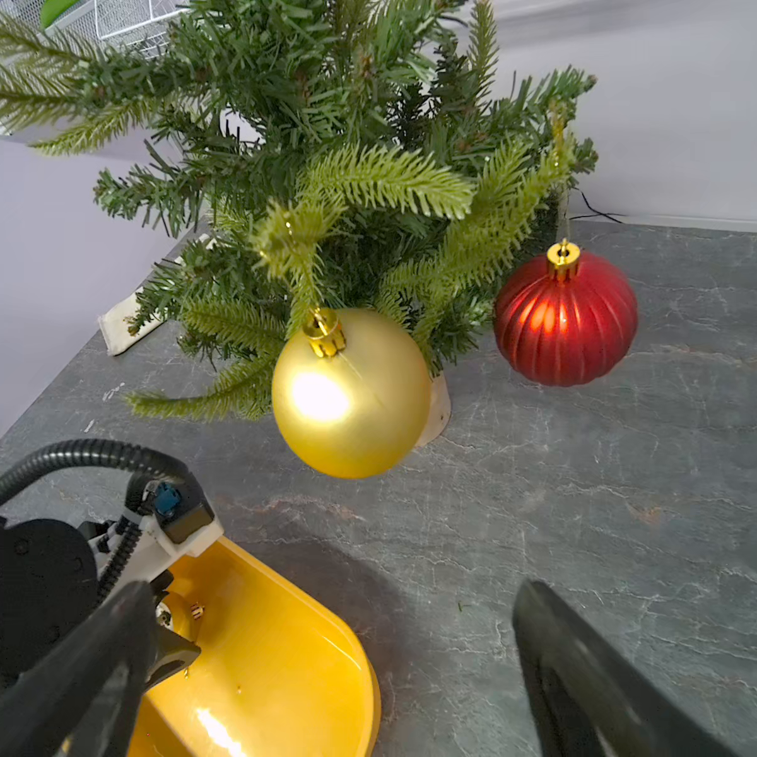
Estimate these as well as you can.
how much to nudge the hand left or right for the red ribbed bauble
[A] left by 0.091 meters [B] right by 0.091 meters
B

The red ribbed bauble: how far in front of the fingers, along the direction the hand points?
[A] 0.440 meters [B] 0.099 meters [C] 0.209 meters
B

